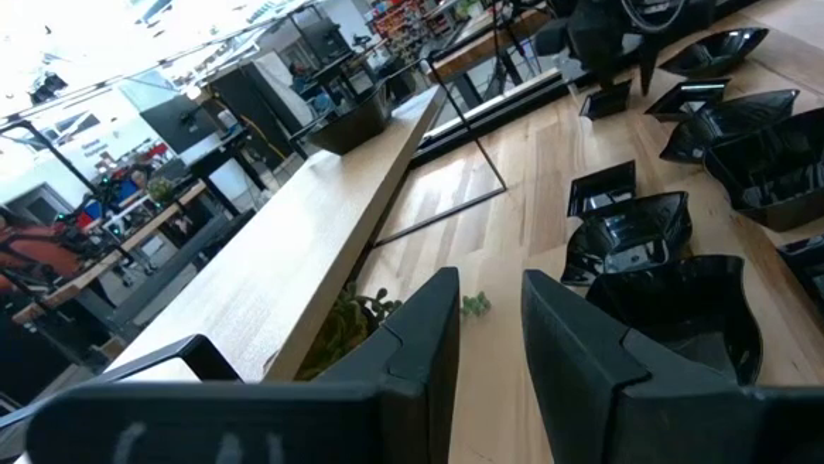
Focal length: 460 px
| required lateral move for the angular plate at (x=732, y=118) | Right |
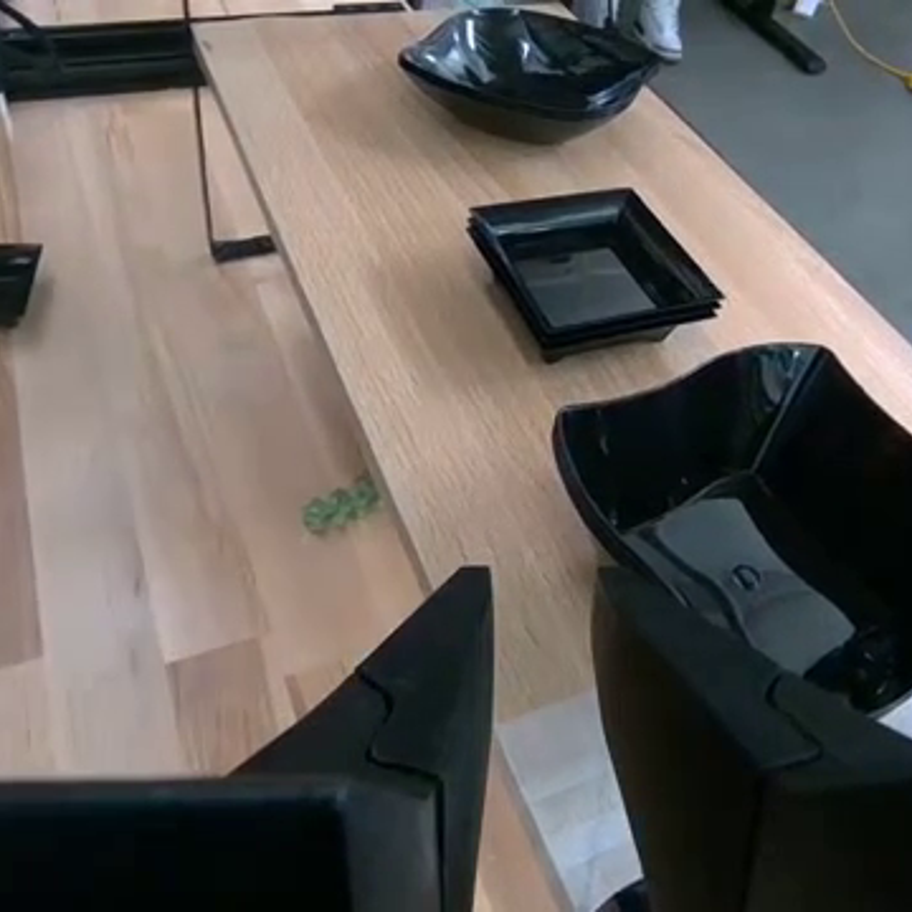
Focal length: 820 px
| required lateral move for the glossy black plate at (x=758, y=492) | Right |
